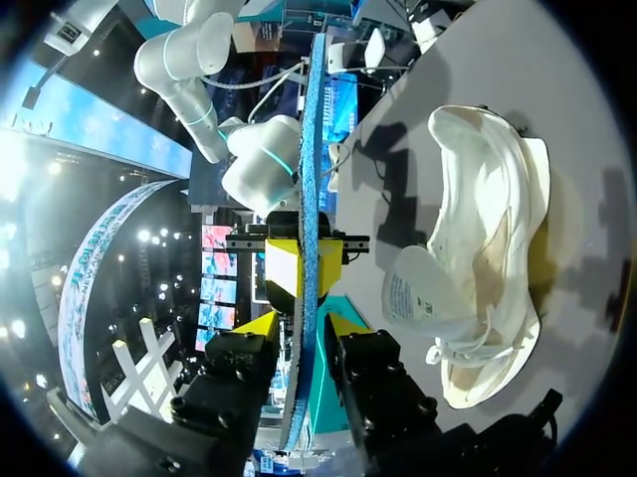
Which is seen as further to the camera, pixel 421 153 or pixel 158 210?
pixel 158 210

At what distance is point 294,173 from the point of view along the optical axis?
0.332 m

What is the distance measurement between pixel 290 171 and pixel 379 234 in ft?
0.913

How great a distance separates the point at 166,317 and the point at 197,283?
61.26 inches

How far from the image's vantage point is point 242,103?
7.575 ft

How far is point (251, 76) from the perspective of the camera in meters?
2.502

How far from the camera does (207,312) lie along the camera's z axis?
5.787 m

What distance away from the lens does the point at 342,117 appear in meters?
2.262

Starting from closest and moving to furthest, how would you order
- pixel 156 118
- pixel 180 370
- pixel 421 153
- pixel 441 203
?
pixel 441 203, pixel 421 153, pixel 156 118, pixel 180 370

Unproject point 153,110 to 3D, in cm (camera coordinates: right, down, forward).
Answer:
(-404.3, -326.5, 349.7)

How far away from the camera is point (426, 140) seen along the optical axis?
29.3cm

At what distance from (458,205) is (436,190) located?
154 millimetres

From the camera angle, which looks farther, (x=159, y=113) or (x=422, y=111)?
(x=159, y=113)

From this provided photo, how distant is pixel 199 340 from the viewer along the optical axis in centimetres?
554.6

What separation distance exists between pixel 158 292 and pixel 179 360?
2.546m

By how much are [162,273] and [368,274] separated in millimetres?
6054

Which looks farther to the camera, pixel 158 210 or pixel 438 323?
pixel 158 210

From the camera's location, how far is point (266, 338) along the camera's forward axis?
0.084 metres

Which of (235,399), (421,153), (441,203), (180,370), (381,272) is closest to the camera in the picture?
(235,399)

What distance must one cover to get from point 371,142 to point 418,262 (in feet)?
1.676

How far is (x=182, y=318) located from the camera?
548.6 cm

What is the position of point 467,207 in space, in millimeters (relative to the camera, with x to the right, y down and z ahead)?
(135, -27, 145)

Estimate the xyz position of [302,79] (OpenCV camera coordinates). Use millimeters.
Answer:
(-101, -1711, 1794)
